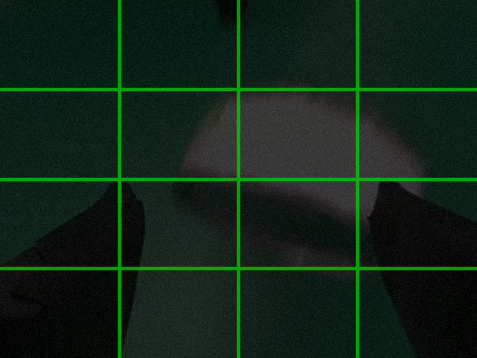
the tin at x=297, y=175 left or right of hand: right
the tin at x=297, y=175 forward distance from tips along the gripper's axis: 0.03 meters
